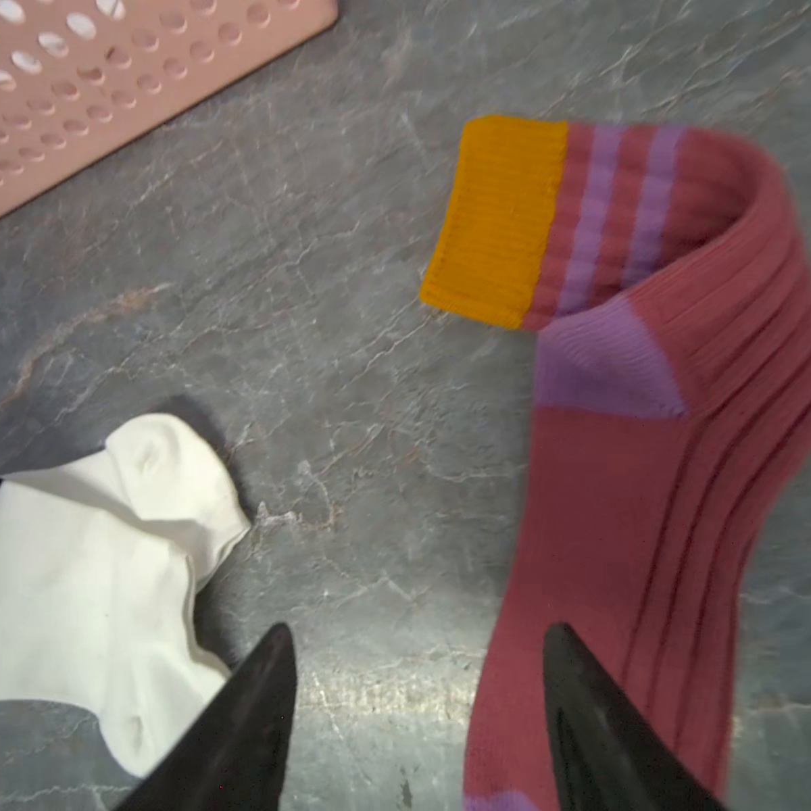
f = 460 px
[request] Suppose this photo were printed on window glass so it reads correctly from indoors. Seen from indoors, is the white sock at (63,564) to the right or left of the top striped sock at (622,238)?
(1) right
(2) left
[reply] (2) left
[request] If the two vertical halves of the frame changed places, would the white sock at (63,564) be found to the right of the centre line?
(1) no
(2) yes
[reply] (2) yes
[request] Scanning the photo from top to bottom, do you reach the white sock at (63,564) before the top striped sock at (622,238)?
(1) no
(2) yes
[reply] (1) no
